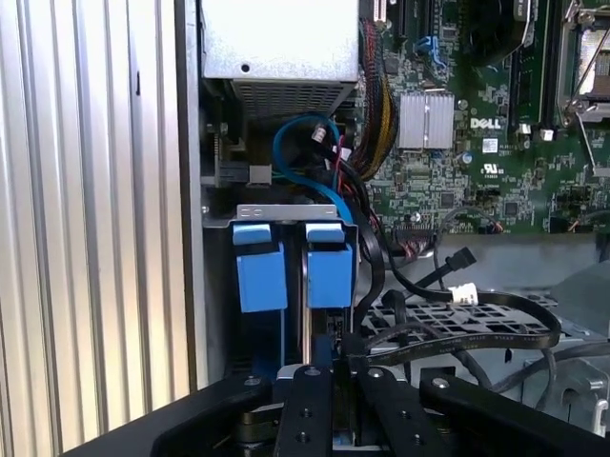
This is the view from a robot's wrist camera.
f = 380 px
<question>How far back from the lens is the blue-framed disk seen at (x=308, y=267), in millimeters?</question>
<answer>It's roughly 169 mm from the lens.</answer>
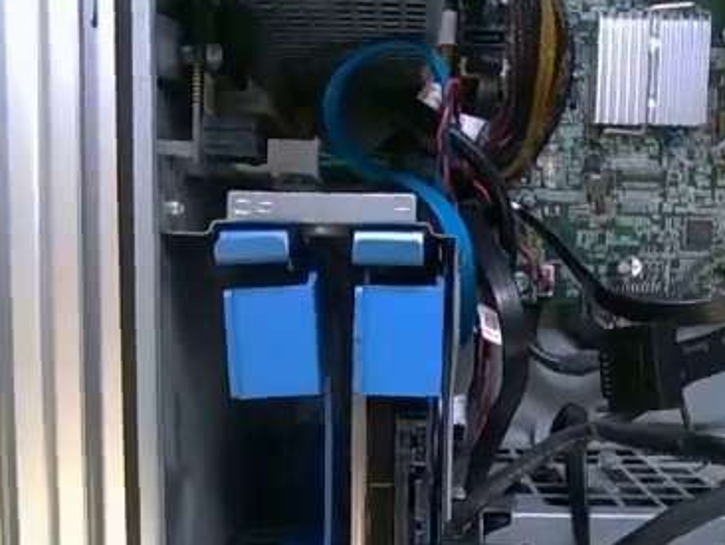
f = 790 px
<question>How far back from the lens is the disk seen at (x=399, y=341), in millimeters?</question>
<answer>It's roughly 183 mm from the lens.</answer>
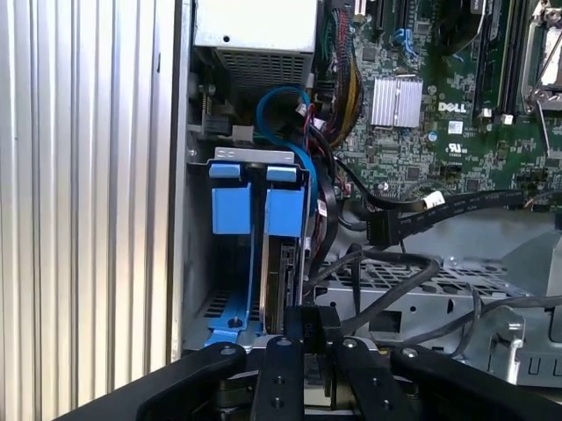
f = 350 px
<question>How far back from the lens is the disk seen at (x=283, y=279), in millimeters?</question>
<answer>It's roughly 206 mm from the lens.</answer>
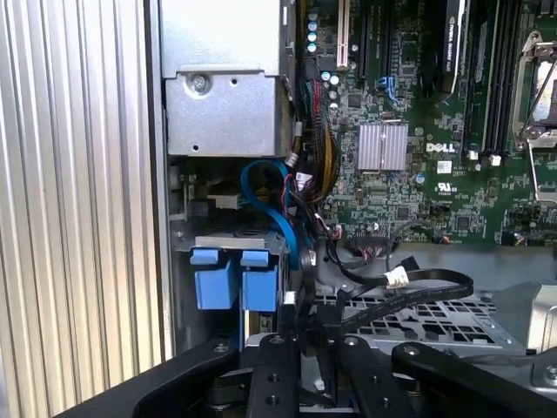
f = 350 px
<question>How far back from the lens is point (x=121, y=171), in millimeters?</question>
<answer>It's roughly 375 mm from the lens.</answer>
